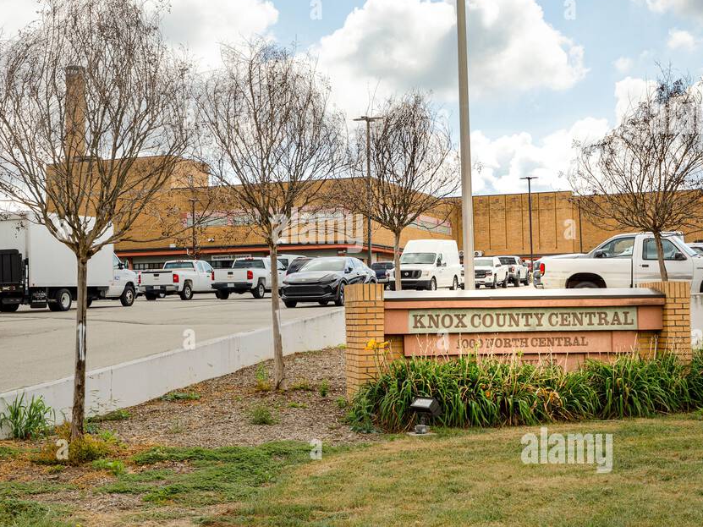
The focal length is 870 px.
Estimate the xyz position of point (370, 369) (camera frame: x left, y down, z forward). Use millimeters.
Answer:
(-216, 1243, 10251)

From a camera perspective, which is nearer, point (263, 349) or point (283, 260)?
point (263, 349)

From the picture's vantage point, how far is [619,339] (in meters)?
11.1

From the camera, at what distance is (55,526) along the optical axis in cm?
540

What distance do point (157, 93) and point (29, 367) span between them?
576cm

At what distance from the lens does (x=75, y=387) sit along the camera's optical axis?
8.37 metres

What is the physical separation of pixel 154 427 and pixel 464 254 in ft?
15.8

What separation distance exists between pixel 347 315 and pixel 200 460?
3.19 m

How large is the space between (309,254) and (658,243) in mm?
42759

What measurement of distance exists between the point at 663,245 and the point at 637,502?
1590cm

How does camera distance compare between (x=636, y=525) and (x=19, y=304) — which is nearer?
(x=636, y=525)

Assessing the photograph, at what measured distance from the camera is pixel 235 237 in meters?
58.0

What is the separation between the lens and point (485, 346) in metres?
10.7

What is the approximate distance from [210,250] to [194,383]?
1987 inches

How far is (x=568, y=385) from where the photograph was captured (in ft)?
32.6

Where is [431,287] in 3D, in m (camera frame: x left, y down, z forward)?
(-3.01, 0.89, 32.89)

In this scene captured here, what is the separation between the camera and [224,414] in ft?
34.6

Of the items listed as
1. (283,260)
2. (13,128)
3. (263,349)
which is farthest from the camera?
(283,260)

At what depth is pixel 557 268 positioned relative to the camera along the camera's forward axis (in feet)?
69.0

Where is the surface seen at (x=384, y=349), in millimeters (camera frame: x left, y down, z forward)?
(-389, 1026, 10384)

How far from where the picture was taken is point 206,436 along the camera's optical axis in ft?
30.6

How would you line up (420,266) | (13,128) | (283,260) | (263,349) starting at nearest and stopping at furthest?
(13,128)
(263,349)
(420,266)
(283,260)

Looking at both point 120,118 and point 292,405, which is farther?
point 292,405
